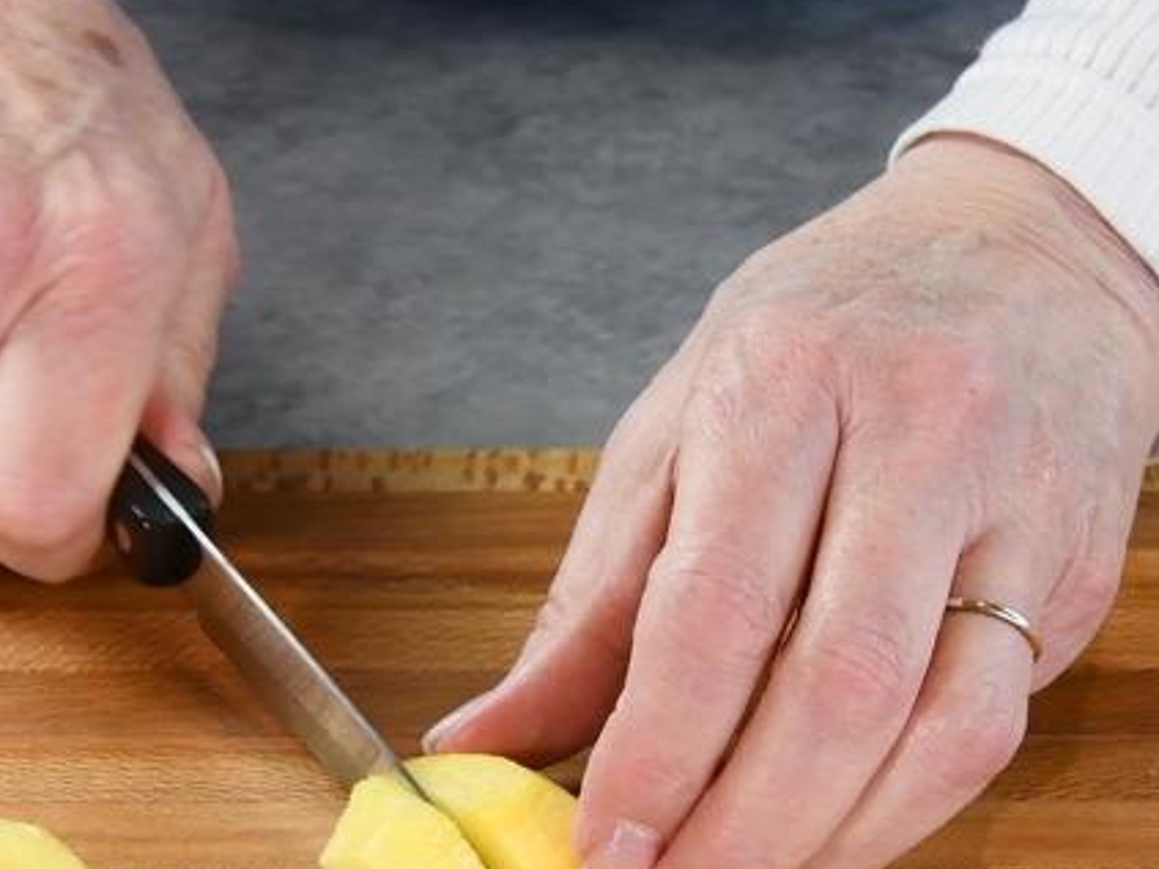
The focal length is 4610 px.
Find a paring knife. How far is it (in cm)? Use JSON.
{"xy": [237, 615], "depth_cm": 97.2}
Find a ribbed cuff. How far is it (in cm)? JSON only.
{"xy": [1138, 204], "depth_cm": 98.8}
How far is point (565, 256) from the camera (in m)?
1.207
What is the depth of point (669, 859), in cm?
90.0
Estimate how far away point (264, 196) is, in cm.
123.1
